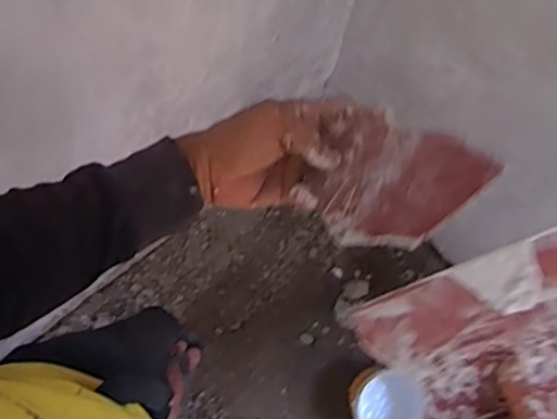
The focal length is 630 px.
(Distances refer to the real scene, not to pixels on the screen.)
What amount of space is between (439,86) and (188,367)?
0.820 meters

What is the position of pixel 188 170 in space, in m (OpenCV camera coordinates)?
(-0.069, -0.029, 0.484)

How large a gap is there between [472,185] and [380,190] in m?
0.071

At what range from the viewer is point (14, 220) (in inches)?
17.89

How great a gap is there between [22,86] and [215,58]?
30.1cm

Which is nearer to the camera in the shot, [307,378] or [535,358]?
[535,358]

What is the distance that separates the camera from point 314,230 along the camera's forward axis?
1.501 meters

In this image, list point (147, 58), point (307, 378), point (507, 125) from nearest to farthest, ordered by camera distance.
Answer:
1. point (147, 58)
2. point (507, 125)
3. point (307, 378)

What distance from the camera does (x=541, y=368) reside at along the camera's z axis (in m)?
0.488

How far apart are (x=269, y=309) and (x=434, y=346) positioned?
1012 mm

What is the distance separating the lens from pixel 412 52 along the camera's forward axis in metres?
0.966

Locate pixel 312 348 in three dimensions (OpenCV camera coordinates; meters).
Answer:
(0.076, 0.315, 1.430)

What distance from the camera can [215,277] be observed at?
4.832ft

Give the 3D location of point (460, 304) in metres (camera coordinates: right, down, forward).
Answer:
(0.135, 0.070, 0.467)

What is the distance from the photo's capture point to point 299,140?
1.609 feet

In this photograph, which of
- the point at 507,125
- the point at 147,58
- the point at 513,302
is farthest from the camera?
the point at 507,125

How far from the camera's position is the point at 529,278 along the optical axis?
46.4cm

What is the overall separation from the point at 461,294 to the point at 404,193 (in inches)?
3.45

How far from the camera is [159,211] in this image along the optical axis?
0.484m

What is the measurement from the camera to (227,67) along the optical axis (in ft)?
2.968

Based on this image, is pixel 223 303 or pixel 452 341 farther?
pixel 223 303

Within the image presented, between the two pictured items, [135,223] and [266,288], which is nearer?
[135,223]
